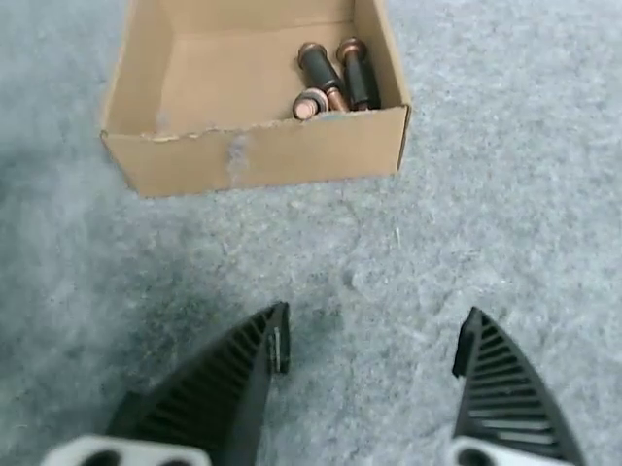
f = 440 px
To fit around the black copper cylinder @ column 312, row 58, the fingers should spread 17 mm.
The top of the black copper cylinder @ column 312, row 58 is 21 mm above the table.
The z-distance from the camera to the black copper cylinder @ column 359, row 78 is 272 mm.
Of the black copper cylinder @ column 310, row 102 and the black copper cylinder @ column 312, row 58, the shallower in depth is the black copper cylinder @ column 310, row 102.
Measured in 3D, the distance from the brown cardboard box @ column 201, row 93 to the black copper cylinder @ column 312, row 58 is 77 mm.
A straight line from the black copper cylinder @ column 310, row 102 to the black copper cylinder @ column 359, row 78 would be 76 mm long.
